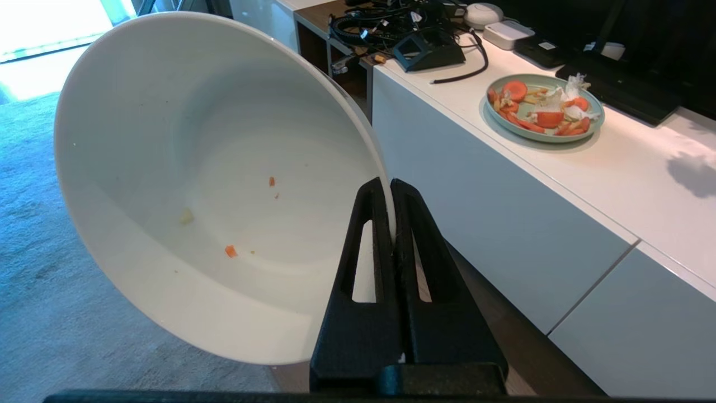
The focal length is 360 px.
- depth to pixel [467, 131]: 24.7 inches
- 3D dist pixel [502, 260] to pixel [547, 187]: 8.3 inches
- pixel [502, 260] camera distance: 27.6 inches
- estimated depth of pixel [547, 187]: 21.2 inches
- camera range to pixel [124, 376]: 29.2 inches
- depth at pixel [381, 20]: 34.2 inches
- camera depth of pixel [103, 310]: 33.1 inches
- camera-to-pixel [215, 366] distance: 29.8 inches
